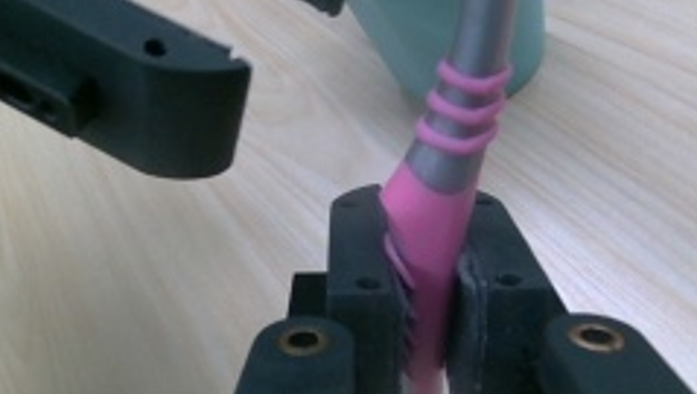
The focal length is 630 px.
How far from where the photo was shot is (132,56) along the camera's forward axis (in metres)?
0.079

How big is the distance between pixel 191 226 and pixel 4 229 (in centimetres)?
13.8

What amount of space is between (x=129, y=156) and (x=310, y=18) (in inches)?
11.42

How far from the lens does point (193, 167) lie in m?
0.095

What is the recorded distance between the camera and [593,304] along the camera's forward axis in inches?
8.55

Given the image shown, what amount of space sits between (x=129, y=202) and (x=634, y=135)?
25.0 centimetres

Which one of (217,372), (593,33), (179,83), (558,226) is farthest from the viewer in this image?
(593,33)

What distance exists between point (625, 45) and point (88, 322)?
277 millimetres

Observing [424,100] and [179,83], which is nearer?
[179,83]

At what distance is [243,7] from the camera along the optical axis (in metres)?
0.402

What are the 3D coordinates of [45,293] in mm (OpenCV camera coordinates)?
(-157, 50, 327)

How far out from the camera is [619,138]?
0.815 ft

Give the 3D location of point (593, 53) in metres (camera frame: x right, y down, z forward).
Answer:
(0.107, -0.063, 0.276)

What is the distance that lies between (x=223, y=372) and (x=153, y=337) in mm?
45

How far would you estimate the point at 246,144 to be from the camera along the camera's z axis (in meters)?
0.330

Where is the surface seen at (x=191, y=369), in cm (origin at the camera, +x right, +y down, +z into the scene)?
(-6.6, 7.3, 26.6)

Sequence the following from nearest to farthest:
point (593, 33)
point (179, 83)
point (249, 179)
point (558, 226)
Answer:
1. point (179, 83)
2. point (558, 226)
3. point (593, 33)
4. point (249, 179)

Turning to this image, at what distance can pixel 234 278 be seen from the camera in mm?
285

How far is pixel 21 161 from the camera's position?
403 millimetres

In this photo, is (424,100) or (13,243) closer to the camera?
(424,100)

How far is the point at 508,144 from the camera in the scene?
26.8 cm

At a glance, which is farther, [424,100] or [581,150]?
[424,100]
